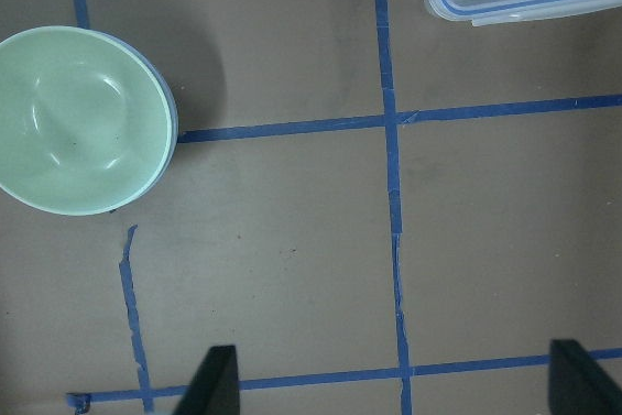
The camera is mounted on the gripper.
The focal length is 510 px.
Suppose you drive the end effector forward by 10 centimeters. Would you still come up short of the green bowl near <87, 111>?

Yes

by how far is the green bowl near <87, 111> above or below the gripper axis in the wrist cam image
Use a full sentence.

In the gripper's frame, the green bowl near <87, 111> sits relative to its pointing line, up or down, at 7.6 centimeters up.

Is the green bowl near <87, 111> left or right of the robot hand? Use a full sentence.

With the gripper as reference, the green bowl near <87, 111> sits to the left.

